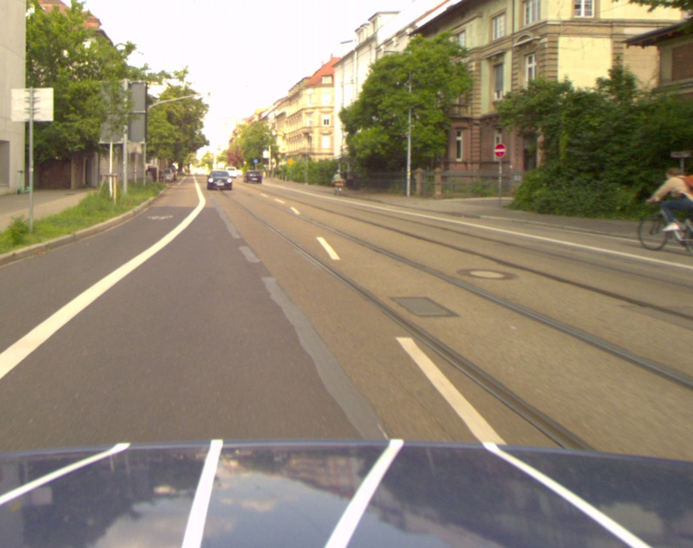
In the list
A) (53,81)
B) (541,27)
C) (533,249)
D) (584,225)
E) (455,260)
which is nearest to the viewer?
(455,260)

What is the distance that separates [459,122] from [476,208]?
45.7ft

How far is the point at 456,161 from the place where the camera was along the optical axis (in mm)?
37325

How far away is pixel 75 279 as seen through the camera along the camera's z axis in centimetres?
777

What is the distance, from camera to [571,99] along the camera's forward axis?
68.2ft

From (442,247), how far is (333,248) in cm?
241

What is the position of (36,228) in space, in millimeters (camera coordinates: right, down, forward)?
(-7320, -959, 11299)

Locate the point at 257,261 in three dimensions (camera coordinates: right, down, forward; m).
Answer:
(-1.59, -0.21, 9.21)

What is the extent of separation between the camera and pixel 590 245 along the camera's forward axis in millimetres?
14120

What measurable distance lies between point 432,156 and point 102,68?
67.7 ft

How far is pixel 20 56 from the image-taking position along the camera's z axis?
21.6 m

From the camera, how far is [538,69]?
31695 mm

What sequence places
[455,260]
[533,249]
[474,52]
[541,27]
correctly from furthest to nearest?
[474,52] > [541,27] > [533,249] > [455,260]

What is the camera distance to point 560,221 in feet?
67.3

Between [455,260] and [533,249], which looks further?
[533,249]

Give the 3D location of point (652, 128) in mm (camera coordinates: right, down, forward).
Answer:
(9122, -4708, 18709)

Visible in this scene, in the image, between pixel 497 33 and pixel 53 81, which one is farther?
pixel 497 33

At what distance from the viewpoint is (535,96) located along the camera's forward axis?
22344mm

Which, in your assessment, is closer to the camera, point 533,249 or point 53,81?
point 533,249

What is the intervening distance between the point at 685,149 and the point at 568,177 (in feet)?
12.0

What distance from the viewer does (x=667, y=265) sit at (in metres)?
11.6

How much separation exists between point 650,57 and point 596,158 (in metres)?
15.6

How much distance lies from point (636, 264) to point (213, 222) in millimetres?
10004
